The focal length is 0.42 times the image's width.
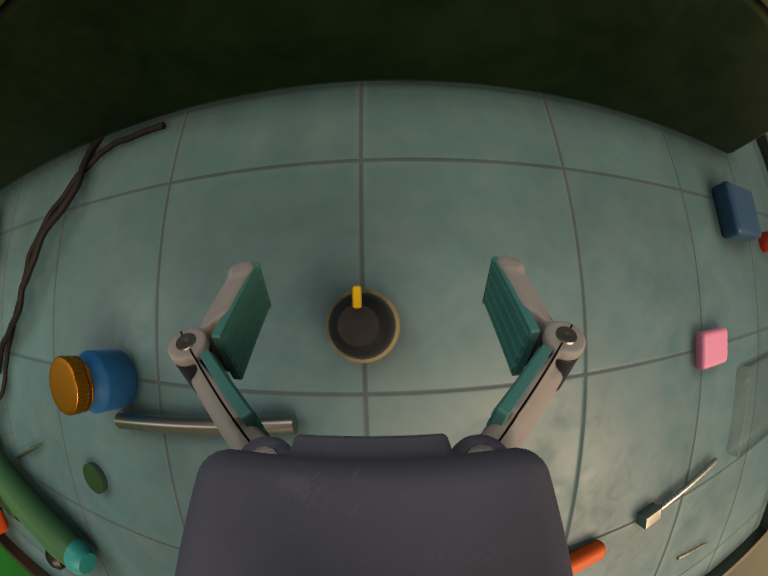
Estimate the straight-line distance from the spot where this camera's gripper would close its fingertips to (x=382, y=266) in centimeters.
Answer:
9.9

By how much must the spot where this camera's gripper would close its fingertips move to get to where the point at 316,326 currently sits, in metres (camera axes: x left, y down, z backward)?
(0.045, 0.031, -0.093)

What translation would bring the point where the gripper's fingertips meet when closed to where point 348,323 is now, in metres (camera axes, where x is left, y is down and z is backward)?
(0.017, 0.024, -0.047)

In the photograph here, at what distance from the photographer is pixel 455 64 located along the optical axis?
22.2 cm

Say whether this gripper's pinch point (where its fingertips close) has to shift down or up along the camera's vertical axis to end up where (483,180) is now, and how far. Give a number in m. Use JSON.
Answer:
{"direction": "up", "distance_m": 0.084}

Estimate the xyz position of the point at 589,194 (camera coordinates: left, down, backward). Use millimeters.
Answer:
(-186, -85, -243)

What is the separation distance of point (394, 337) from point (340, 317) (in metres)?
0.053

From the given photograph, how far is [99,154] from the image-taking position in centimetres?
24.3

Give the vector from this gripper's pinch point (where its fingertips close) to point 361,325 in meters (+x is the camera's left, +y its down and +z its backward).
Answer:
(0.009, 0.025, -0.047)

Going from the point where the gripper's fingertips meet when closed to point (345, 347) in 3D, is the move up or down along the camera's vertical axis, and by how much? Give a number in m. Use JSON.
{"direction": "down", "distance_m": 0.038}

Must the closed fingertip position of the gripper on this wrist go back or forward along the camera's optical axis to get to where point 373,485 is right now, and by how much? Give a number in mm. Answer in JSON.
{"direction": "back", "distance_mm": 89}

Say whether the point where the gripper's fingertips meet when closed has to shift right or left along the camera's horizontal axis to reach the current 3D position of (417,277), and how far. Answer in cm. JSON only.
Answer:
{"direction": "right", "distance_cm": 2.8}

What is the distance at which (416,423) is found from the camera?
8.68 inches

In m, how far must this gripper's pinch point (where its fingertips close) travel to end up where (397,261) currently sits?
0.101

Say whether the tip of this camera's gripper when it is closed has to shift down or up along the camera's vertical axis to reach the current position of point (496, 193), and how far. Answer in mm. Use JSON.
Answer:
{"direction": "up", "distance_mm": 73}

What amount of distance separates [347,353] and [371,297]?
3.7cm

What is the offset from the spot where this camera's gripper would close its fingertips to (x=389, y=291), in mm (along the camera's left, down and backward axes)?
(-8, 6, -96)

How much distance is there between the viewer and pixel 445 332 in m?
0.229

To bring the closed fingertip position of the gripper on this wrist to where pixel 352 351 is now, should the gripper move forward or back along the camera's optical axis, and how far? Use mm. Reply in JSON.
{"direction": "forward", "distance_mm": 50}

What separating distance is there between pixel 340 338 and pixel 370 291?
2.07 inches
